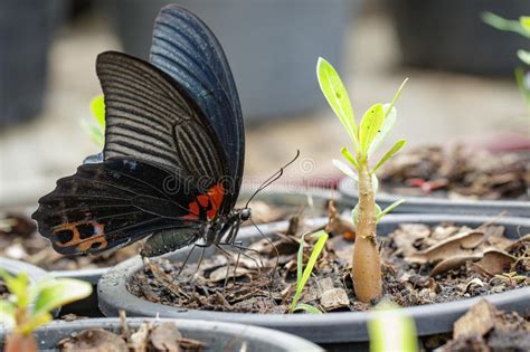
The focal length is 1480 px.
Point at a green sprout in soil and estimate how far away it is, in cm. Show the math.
Pixel: (361, 174)
Edge pixels: (325, 60), (375, 300)
Apparent span = √((375 - 325)² + (300 - 60)²) = 245 px
Actual span ≈ 8.1 cm
Distance from the camera = focal length · actual span / apparent span = 1480 · 8.1 / 245 = 48.9 cm
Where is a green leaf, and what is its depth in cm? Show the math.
Pixel: (337, 97)
Edge pixels: (320, 57), (358, 149)
Apparent span = √((358 - 320)² + (149 - 57)²) = 100 px
Actual span ≈ 3.3 cm
Distance from the camera = focal length · actual span / apparent span = 1480 · 3.3 / 100 = 48.8 cm
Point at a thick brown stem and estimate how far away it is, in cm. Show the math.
Pixel: (366, 244)
Edge pixels: (365, 162), (368, 302)
Apparent span = √((368 - 365)² + (302 - 162)²) = 140 px
Actual span ≈ 4.7 cm
Distance from the camera = focal length · actual span / apparent span = 1480 · 4.7 / 140 = 49.7 cm
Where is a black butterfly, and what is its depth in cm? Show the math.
Pixel: (158, 150)
Edge pixels: (109, 248), (211, 34)
Apparent span = √((211 - 109)² + (248 - 34)²) = 237 px
Actual span ≈ 8.5 cm
Distance from the camera = focal length · actual span / apparent span = 1480 · 8.5 / 237 = 53.1 cm
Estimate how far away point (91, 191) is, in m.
0.527
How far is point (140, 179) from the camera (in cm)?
53.0
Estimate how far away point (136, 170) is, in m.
0.529
